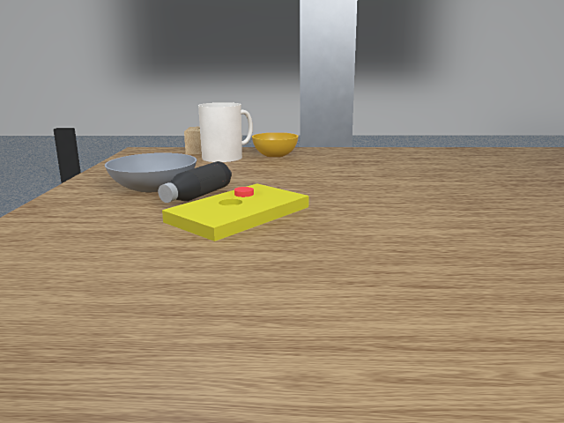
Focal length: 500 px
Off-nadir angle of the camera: 72 deg
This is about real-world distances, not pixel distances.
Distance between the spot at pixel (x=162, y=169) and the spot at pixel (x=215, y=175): 16.7 cm
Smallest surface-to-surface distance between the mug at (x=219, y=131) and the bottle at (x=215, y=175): 20.3 cm
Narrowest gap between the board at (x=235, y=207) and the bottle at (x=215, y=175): 3.9 cm
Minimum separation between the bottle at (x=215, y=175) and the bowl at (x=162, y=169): 1.0 cm
